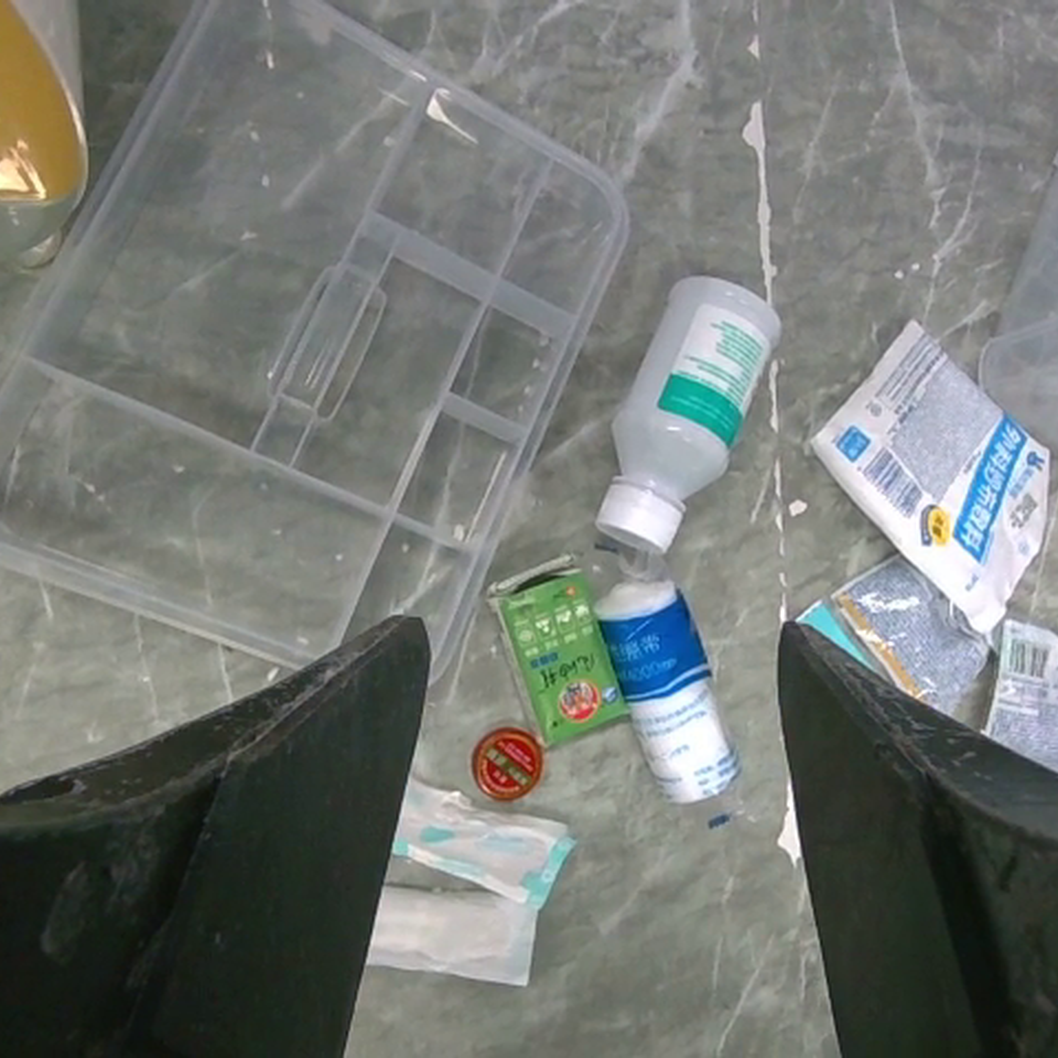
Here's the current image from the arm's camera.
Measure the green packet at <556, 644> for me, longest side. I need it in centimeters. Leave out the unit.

6.1

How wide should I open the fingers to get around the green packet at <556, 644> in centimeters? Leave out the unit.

3.2

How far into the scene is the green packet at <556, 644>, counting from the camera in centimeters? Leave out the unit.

30.9

